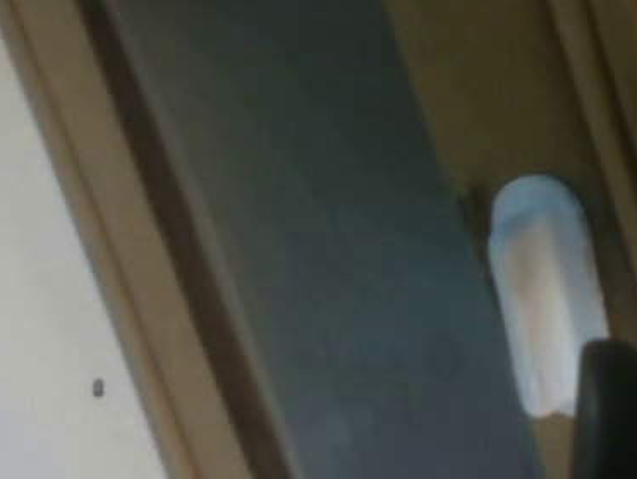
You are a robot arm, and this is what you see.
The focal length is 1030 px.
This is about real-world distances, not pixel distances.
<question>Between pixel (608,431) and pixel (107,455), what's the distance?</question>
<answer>approx 178 millimeters</answer>
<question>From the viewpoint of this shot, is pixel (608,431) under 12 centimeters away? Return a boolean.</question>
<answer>True</answer>
